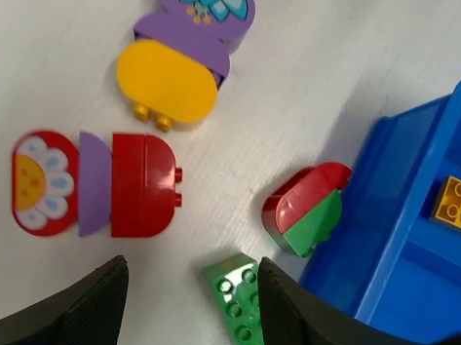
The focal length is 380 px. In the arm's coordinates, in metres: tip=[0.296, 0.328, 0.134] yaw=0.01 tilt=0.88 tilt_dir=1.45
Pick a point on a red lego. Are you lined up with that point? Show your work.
Red lego: at (146, 175)
Where the gripper would land if lowered vertically: (171, 242)
Gap right in the image ≈ -0.018 m
Gap up in the image ≈ 0.043 m
Image right, in the arm's axes = (cos(yaw), sin(yaw)) = (cos(0.01), sin(0.01)) = (1.000, 0.010)
Image up, in the arm's axes = (-sin(yaw), cos(yaw)) = (-0.010, 1.000)
Move = gap right × image right + gap up × image up = -0.018 × (1.000, 0.010) + 0.043 × (-0.010, 1.000) = (-0.018, 0.043) m
New position = tip + move = (0.296, 0.328) + (-0.018, 0.043) = (0.278, 0.371) m
Distance to move = √((-0.018)² + 0.043²) = 0.047 m
Lined up (within 0.02 m)? 0.047 ≥ 0.02, so no
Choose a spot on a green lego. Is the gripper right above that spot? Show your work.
Green lego: at (231, 278)
Where the gripper would land if lowered vertically: (171, 242)
Gap right in the image ≈ 0.035 m
Gap up in the image ≈ -0.018 m
Image right, in the arm's axes = (cos(yaw), sin(yaw)) = (cos(0.01), sin(0.01)) = (1.000, 0.010)
Image up, in the arm's axes = (-sin(yaw), cos(yaw)) = (-0.010, 1.000)
Move = gap right × image right + gap up × image up = 0.035 × (1.000, 0.010) + (-0.018) × (-0.010, 1.000) = (0.035, -0.018) m
New position = tip + move = (0.296, 0.328) + (0.035, -0.018) = (0.331, 0.310) m
Distance to move = √(0.035² + (-0.018)²) = 0.039 m
Lined up (within 0.02 m)? 0.039 ≥ 0.02, so no
